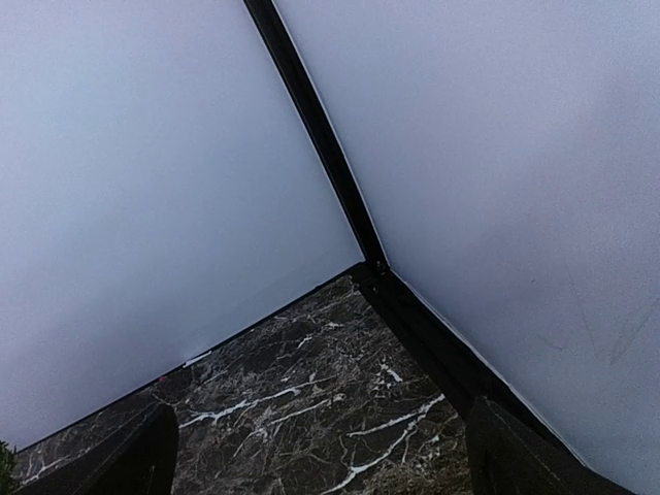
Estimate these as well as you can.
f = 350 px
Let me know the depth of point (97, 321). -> Maybe 52.7 cm.
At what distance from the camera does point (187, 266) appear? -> It's about 54.7 cm away.
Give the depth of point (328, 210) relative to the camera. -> Estimated at 59.1 cm.
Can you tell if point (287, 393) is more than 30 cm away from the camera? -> Yes
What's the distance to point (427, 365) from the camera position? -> 40.1 cm from the camera.
